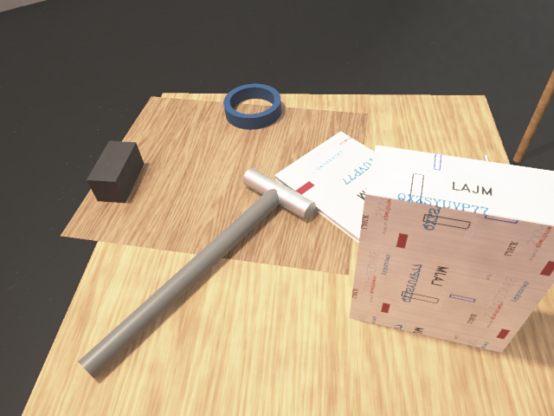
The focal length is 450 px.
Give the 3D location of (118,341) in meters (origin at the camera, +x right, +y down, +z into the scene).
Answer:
(-0.170, 0.142, 0.485)

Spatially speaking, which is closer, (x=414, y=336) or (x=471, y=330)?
(x=471, y=330)

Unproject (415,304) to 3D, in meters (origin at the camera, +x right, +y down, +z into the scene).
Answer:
(0.140, 0.098, 0.453)

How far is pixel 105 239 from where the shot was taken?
0.609m

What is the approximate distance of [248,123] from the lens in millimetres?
736

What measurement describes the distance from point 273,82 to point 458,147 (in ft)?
4.753

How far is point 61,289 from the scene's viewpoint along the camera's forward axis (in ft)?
4.471

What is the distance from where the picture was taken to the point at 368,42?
2218mm

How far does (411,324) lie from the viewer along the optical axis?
0.483 metres

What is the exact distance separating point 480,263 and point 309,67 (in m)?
1.857

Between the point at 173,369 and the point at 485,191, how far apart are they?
1.173 feet

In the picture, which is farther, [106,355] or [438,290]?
[106,355]

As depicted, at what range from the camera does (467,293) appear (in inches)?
16.31

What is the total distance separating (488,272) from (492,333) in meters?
0.104

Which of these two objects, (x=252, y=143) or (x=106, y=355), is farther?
(x=252, y=143)

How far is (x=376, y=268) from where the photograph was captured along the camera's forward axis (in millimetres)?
426

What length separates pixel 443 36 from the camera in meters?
2.212
